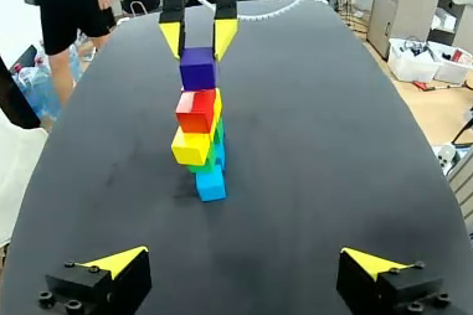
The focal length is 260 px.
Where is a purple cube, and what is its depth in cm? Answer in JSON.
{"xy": [199, 67], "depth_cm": 21.7}
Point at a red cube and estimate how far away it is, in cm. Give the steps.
Location: (196, 104)
Endpoints: (176, 111), (212, 111)
Size in the image = 212 − 176 = 36 px
Actual size ≈ 3.5 cm
Depth = focal length × actual size ÷ size in the image = 260 × 3.5 ÷ 36 = 25.3 cm
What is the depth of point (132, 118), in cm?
41.8
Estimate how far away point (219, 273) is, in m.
0.26
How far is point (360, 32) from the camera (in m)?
2.09
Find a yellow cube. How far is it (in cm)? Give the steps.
Location: (190, 145)
Endpoints: (186, 164), (193, 134)
Size in the image = √((193 − 186)² + (164 − 134)²) = 31 px
Actual size ≈ 3.3 cm
Depth = focal length × actual size ÷ size in the image = 260 × 3.3 ÷ 31 = 27.7 cm
